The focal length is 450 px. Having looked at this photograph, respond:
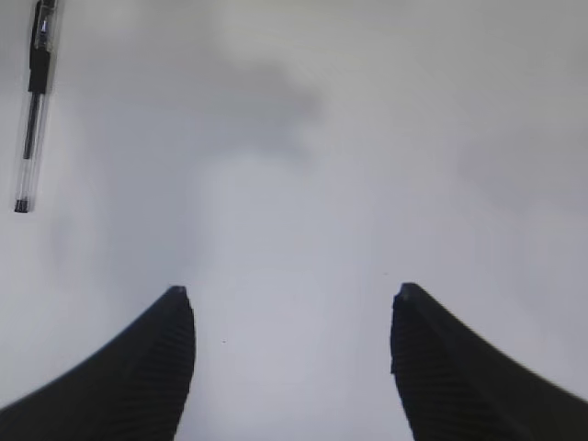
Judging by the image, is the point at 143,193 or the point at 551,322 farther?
the point at 551,322

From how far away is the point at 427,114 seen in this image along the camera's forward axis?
1.148 feet

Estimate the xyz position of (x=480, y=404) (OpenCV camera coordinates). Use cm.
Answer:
(2.9, 3.1, 7.1)

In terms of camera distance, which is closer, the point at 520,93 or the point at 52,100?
the point at 52,100

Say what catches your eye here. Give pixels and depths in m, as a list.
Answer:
- pen (35, 101): 0.314 m

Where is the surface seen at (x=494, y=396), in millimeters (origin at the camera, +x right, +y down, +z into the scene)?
(31, 30, 70)

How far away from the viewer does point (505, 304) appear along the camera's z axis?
1.167ft

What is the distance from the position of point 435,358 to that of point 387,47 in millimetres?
300

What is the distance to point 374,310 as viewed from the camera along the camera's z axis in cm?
34.4

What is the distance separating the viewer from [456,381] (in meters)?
0.08

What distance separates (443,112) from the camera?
35.1 centimetres

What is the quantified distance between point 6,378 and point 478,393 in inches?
13.57

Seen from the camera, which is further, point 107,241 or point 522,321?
point 522,321

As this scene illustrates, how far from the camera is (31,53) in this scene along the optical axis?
31.2 cm

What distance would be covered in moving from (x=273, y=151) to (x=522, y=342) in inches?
9.67

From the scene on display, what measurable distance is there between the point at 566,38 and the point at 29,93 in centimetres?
40.8

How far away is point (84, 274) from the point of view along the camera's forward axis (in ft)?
1.05

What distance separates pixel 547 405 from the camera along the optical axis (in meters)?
0.07
